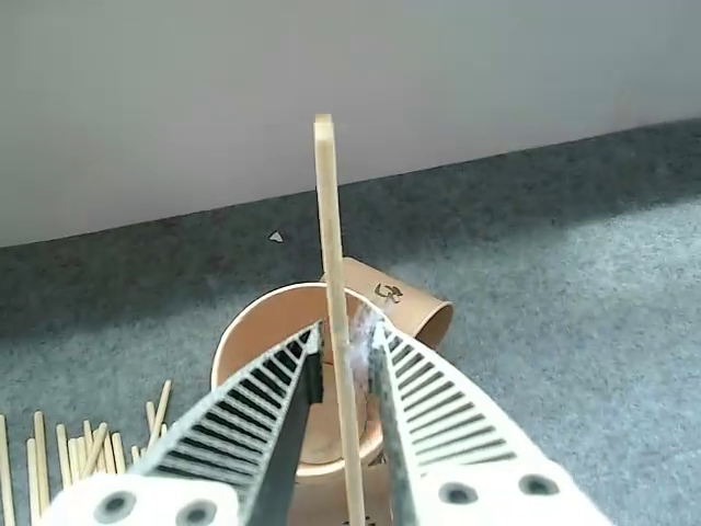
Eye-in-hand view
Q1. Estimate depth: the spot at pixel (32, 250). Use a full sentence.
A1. From the viewpoint of this photo, the spot at pixel (32, 250) is 43.3 cm away.

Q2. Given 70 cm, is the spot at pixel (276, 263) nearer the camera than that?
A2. Yes

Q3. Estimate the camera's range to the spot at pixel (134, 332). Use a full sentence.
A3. In this image, the depth of the spot at pixel (134, 332) is roughly 39.1 cm.

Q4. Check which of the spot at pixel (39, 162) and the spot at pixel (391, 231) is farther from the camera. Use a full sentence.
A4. When the spot at pixel (39, 162) and the spot at pixel (391, 231) are compared by camera distance, the farther is the spot at pixel (391, 231).

